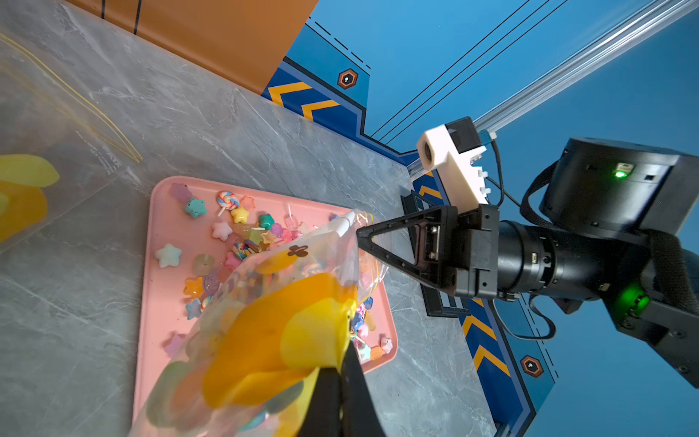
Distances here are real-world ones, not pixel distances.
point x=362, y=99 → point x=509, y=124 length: 454 millimeters.
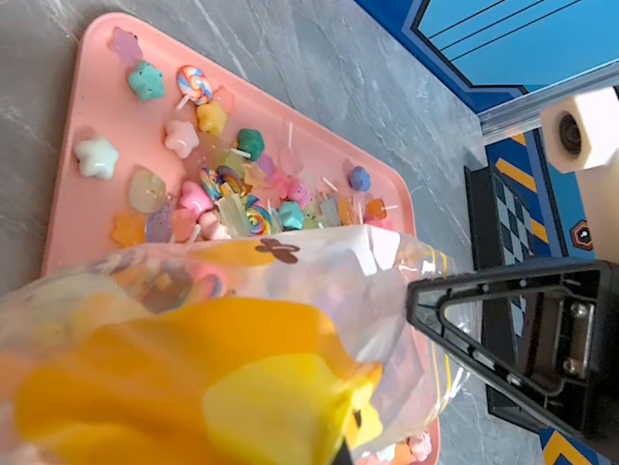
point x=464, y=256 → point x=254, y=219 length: 419 millimeters.
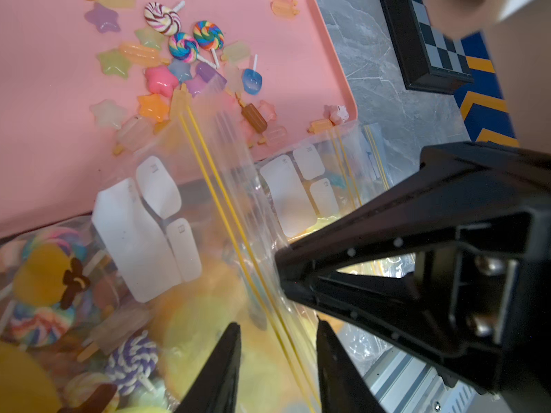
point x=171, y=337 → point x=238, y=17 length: 278 millimeters.
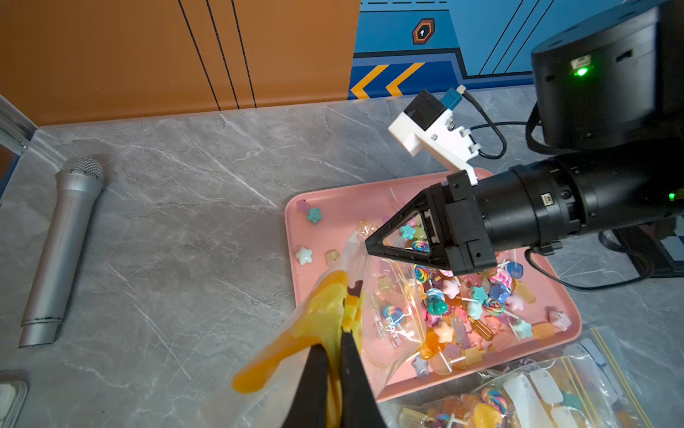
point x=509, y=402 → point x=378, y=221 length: 244 millimeters.
